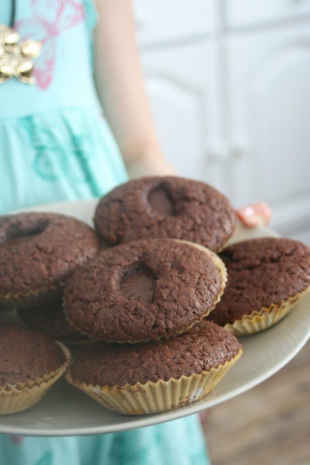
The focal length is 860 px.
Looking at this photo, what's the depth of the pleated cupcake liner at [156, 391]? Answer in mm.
roughly 357 mm
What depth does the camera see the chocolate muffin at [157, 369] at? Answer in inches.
roughly 14.2 in
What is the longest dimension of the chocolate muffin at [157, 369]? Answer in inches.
roughly 2.9 in
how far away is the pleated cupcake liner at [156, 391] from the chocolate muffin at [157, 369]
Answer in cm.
roughly 0.9 cm
